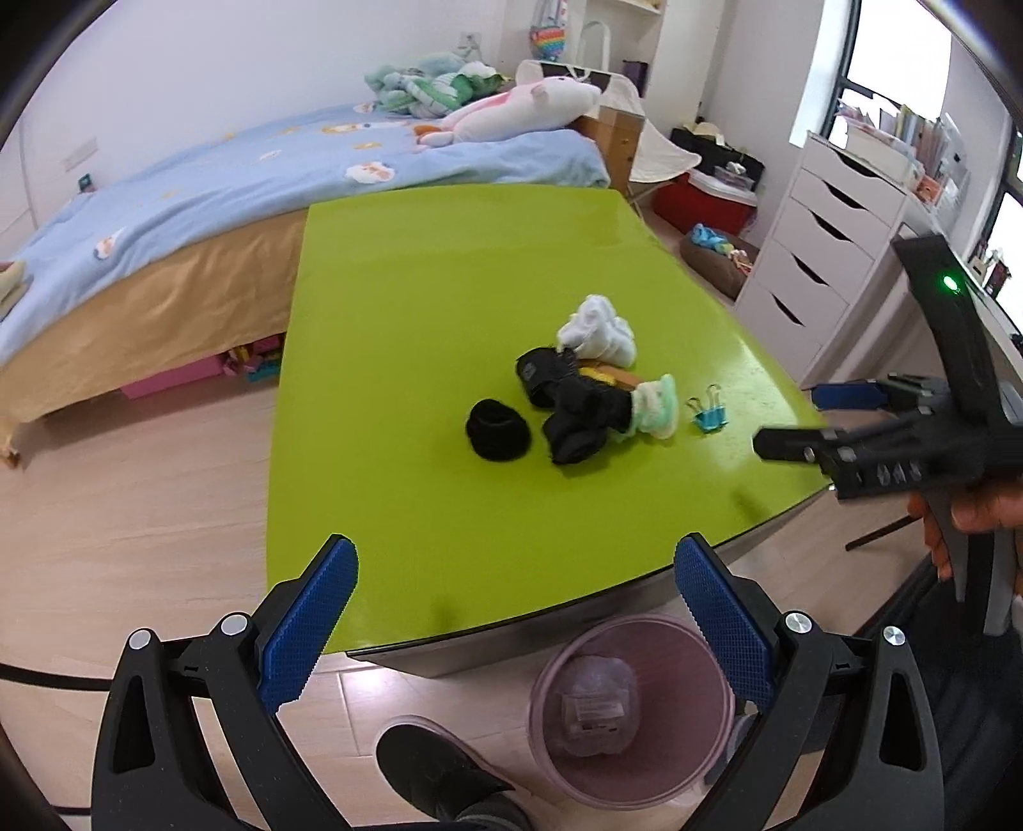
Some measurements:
If this photo were flipped left to right, would the separate black roll at pixel 498,429 appear to the left or right of the mint sock roll at pixel 655,406? Answer in JSON.
Answer: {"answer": "right"}
If the camera were pointing due south, would the separate black roll at pixel 498,429 be east or west of the mint sock roll at pixel 655,406? Answer in JSON.
Answer: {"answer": "east"}
